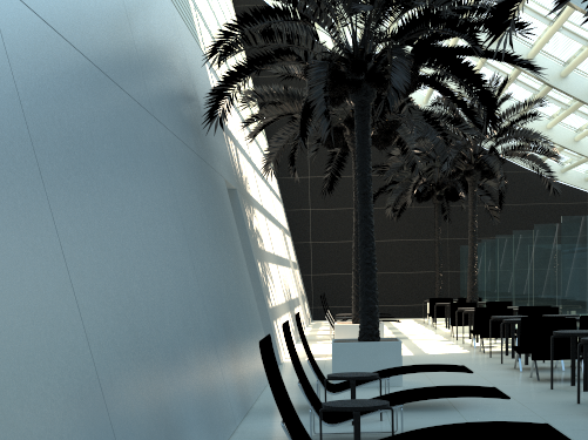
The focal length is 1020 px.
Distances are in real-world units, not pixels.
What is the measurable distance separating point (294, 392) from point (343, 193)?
26.1 m

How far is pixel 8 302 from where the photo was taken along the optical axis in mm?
4572

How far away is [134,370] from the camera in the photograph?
6.63 metres

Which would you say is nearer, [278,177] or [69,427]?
[69,427]

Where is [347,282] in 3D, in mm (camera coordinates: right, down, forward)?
(2071, 2383, 39593)

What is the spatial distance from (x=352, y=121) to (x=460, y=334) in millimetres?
8923

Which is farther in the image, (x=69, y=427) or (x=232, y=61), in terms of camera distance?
(x=232, y=61)

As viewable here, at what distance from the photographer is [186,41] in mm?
16722

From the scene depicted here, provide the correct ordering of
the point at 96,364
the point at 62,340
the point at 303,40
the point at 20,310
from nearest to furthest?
the point at 20,310
the point at 62,340
the point at 96,364
the point at 303,40

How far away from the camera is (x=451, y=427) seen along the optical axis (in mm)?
7179

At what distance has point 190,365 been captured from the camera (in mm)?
8836

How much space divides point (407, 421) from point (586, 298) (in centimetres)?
1019

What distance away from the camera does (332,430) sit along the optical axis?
1029cm

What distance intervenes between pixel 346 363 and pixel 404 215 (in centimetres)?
2557

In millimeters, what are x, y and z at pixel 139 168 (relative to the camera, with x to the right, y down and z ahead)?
(-1314, -416, 9028)

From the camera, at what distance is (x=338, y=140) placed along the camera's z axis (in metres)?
20.7

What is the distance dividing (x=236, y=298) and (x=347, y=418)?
5.18 m

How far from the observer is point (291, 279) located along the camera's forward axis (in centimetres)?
3109

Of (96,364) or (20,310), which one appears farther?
(96,364)

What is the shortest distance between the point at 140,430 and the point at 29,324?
1.75m

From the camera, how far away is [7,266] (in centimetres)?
471

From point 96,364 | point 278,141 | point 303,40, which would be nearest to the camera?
point 96,364

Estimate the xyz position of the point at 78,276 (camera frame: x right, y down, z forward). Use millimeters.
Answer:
(-1222, 325, 5905)
